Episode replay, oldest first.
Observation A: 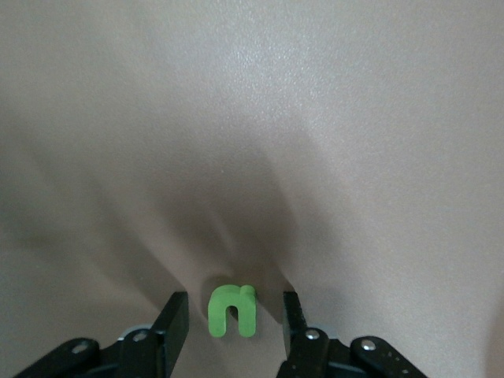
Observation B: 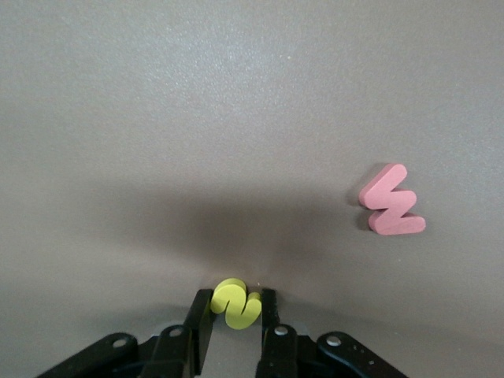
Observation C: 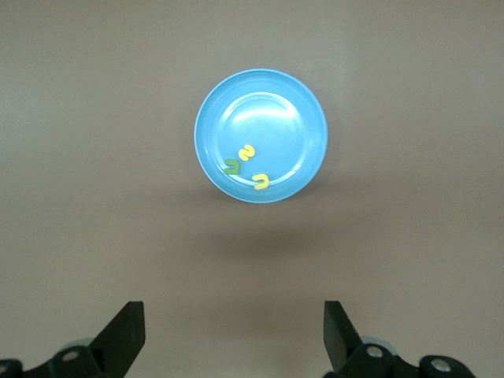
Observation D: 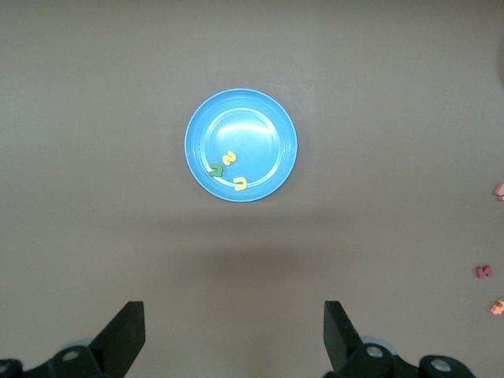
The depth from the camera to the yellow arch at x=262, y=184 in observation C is 47.9 cm.
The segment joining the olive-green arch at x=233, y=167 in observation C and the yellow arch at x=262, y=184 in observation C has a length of 5.3 cm.
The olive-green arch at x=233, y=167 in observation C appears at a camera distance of 48.0 cm.
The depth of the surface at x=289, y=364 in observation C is 55.5 cm.
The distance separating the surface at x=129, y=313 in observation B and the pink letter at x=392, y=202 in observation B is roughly 14.2 cm.
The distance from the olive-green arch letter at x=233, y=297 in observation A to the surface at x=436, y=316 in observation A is 10.5 cm.
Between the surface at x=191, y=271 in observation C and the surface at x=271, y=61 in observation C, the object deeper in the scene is the surface at x=191, y=271 in observation C.
